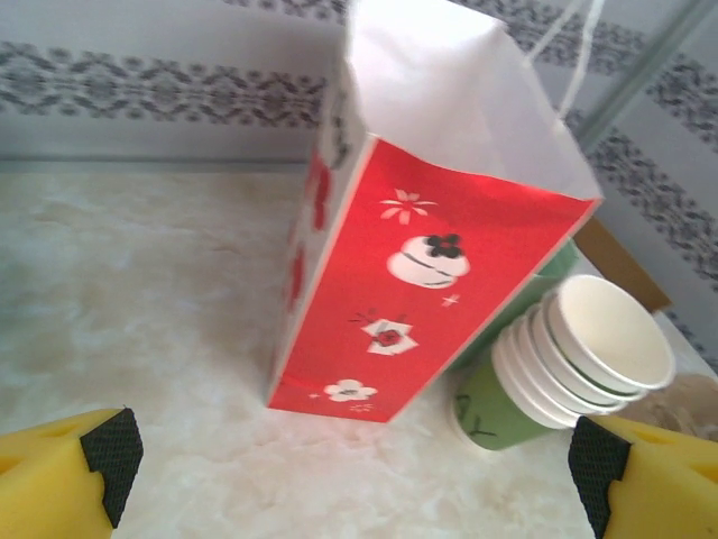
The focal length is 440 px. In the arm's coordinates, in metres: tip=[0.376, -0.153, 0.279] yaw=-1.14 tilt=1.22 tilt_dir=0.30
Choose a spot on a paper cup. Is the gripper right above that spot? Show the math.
Paper cup: pixel (609, 337)
Going straight down, the gripper lands: below the image
Offset right in the image ~ 0.229 m
Offset up in the image ~ 0.140 m
Image right, in the arm's axes = (cos(yaw), sin(yaw)) = (cos(-1.14), sin(-1.14)) = (0.418, -0.909)
Image up, in the arm's axes = (-sin(yaw), cos(yaw)) = (0.909, 0.418)
Move = offset right * image right + offset up * image up = 0.229 * (0.418, -0.909) + 0.140 * (0.909, 0.418) = (0.223, -0.150) m
Target = tip + move = (0.376, -0.153) + (0.223, -0.150) = (0.599, -0.303) m
Length of the move = sqrt(0.223**2 + (-0.150)**2) = 0.269 m
Lined up (within 0.02 m)? 0.269 >= 0.02, so no
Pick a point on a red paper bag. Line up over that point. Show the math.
Red paper bag: pixel (450, 182)
Going straight down, the gripper lands: below the image
Offset right in the image ~ 0.043 m
Offset up in the image ~ 0.112 m
Image right, in the arm's axes = (cos(yaw), sin(yaw)) = (cos(-1.14), sin(-1.14)) = (0.418, -0.909)
Image up, in the arm's axes = (-sin(yaw), cos(yaw)) = (0.909, 0.418)
Move = offset right * image right + offset up * image up = 0.043 * (0.418, -0.909) + 0.112 * (0.909, 0.418) = (0.120, 0.008) m
Target = tip + move = (0.376, -0.153) + (0.120, 0.008) = (0.496, -0.145) m
Length of the move = sqrt(0.120**2 + 0.008**2) = 0.120 m
Already lined up (within 0.02 m)? 0.120 >= 0.02, so no
